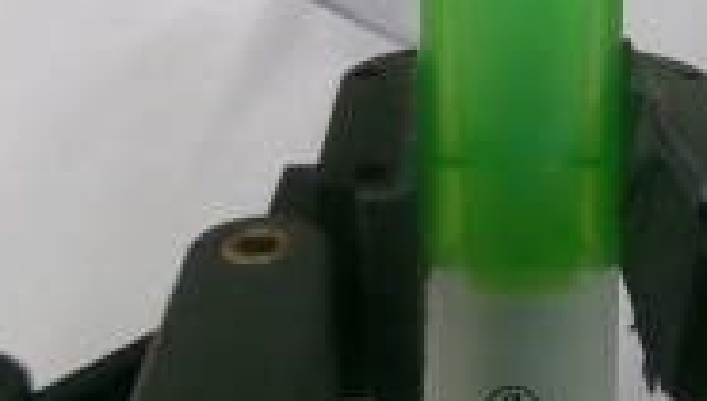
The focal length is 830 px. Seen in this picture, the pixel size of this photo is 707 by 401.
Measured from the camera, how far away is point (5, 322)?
233mm

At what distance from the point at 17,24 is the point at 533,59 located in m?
0.22

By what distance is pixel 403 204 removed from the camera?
0.248 feet

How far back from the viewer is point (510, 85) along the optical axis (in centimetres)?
8.8

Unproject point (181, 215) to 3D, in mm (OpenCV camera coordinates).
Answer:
(-46, 4, 235)

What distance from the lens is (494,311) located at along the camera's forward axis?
95 millimetres

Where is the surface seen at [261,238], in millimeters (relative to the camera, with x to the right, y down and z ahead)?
(-8, 4, 79)

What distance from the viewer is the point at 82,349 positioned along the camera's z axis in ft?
0.74

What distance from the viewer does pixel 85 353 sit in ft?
0.74

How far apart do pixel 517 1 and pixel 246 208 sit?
0.15 meters

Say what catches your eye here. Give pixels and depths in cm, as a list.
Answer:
- highlighter [521,246]: 9.2 cm

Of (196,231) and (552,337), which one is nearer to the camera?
(552,337)

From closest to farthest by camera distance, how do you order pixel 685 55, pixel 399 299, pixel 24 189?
pixel 399 299
pixel 685 55
pixel 24 189

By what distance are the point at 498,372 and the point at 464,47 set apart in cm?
3.8

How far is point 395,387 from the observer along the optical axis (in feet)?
0.27

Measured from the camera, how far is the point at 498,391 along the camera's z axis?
0.320 feet

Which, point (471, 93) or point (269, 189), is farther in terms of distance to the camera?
point (269, 189)

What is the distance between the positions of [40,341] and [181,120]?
71 millimetres
